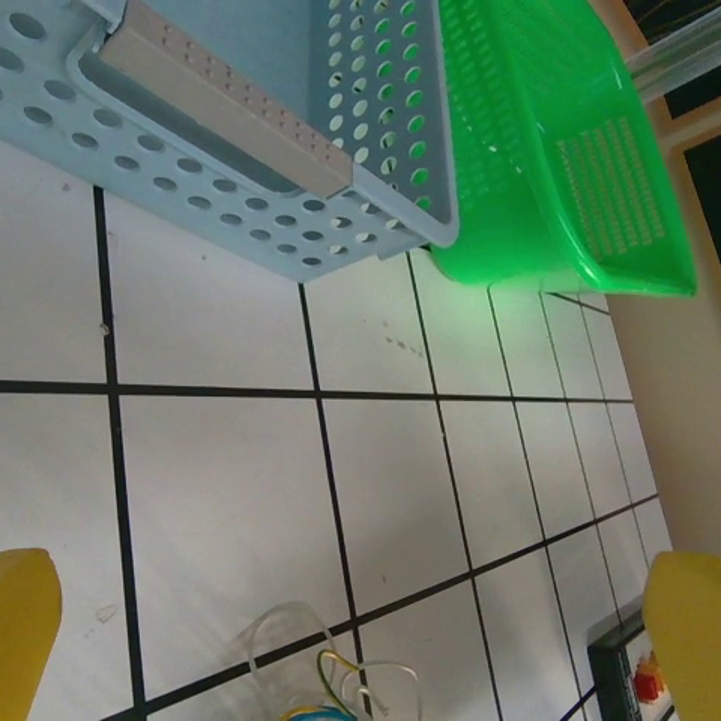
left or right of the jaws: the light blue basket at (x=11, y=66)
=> left
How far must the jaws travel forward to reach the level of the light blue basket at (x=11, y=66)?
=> 0.110 m
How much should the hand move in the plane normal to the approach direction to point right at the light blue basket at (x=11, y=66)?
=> 0.092 m to the left, 0.074 m up
